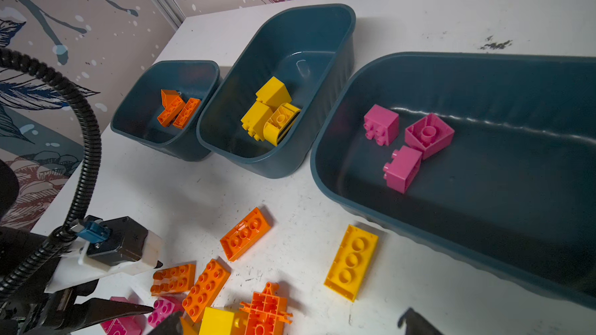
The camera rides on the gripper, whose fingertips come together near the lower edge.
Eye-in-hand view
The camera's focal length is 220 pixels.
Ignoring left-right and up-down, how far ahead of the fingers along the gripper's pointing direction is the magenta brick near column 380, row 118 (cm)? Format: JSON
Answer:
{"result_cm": 19.2}
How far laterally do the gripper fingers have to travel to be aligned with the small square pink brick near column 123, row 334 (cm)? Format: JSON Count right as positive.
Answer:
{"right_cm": -21.4}
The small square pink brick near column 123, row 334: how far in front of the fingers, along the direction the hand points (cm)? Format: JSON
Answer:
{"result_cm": 11.9}
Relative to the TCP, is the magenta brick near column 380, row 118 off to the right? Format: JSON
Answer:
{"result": true}
